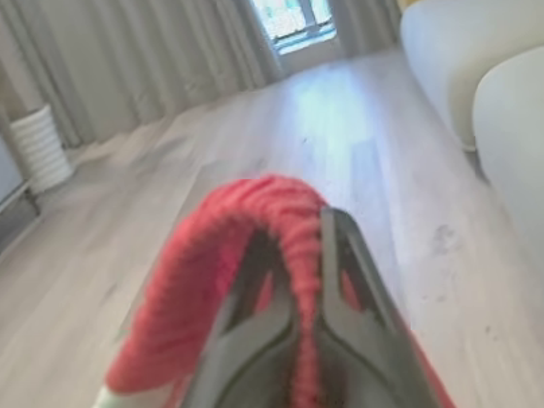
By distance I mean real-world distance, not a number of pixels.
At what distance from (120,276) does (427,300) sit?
101.9 centimetres

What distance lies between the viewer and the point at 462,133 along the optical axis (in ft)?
5.54

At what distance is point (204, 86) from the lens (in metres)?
3.75

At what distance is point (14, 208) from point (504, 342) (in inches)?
100.10

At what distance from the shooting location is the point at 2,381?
5.583ft

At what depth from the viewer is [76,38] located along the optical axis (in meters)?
3.67

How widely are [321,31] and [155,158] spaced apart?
1269 mm

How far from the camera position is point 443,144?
2.05 metres

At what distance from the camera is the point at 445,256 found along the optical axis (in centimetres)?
148.7

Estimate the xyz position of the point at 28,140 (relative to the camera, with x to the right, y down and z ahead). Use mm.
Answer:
(-1119, -295, 3080)

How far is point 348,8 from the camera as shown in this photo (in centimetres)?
350.5

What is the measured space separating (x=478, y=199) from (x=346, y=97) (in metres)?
1.36

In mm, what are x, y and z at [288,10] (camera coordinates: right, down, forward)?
(97, -1099, 3685)

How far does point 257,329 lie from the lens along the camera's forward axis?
83 millimetres

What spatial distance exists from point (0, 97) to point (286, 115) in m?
1.38

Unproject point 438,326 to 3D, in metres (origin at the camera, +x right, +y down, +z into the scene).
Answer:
(0.324, 0.238, 1.277)

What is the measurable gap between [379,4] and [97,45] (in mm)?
1569

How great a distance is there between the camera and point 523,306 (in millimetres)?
1236
